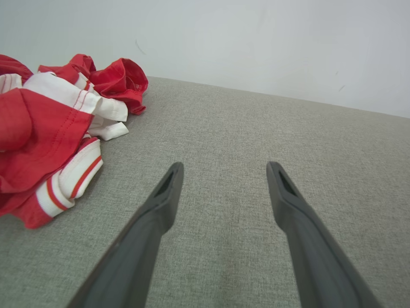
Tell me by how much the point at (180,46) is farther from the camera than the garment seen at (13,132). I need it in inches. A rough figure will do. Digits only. 15
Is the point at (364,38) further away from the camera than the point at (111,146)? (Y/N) Y.
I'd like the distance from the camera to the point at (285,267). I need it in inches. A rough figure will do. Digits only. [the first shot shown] 6
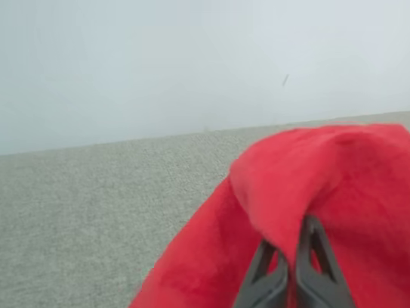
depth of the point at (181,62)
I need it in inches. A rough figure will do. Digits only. 20
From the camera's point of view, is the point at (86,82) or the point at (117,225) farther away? point at (86,82)
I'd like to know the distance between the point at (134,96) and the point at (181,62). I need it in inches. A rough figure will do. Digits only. 3
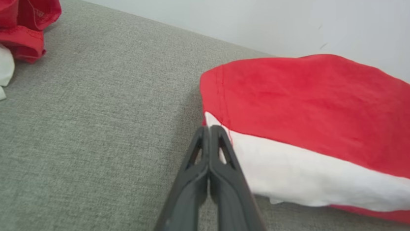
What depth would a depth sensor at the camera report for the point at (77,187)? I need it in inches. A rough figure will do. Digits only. 5
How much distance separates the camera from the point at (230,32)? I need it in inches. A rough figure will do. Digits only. 20
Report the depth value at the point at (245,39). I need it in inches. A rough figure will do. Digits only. 21
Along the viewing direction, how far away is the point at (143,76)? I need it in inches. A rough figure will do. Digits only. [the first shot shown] 13
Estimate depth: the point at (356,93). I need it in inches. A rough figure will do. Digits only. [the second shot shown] 22
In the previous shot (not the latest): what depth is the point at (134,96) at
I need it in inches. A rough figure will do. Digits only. 20
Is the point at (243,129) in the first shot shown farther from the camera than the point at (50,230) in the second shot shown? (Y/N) Y.
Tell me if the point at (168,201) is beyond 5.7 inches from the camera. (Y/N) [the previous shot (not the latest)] Y.
